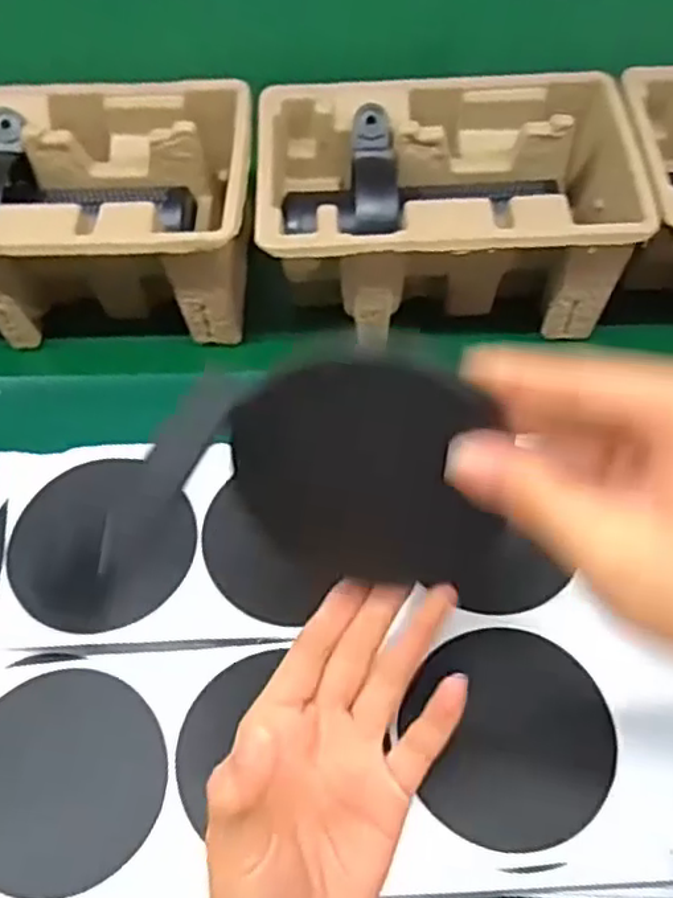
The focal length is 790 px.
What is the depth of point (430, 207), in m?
0.463
